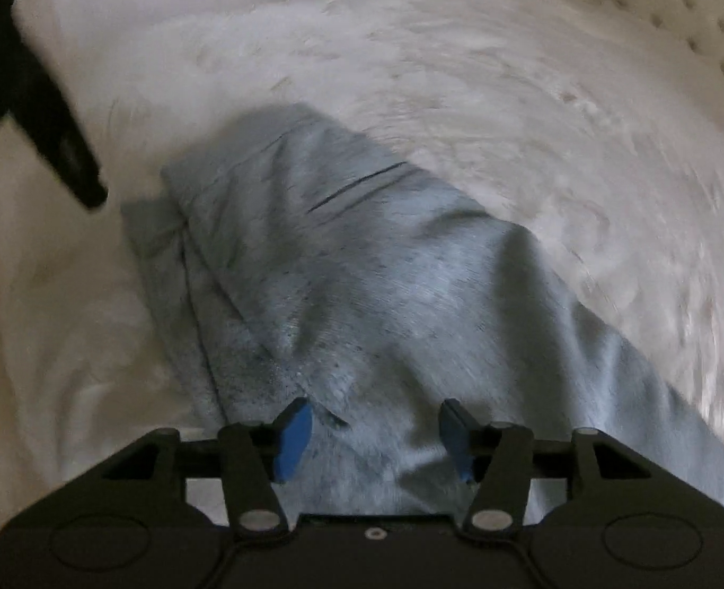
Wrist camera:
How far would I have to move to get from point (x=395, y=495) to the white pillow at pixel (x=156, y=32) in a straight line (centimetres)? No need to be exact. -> 61 cm
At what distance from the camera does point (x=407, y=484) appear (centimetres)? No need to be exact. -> 14 cm
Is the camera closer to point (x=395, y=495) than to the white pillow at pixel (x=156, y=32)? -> yep
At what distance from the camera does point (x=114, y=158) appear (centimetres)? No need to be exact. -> 24 cm
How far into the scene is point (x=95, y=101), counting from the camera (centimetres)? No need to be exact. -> 29 cm
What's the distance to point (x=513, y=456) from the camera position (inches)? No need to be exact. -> 3 in
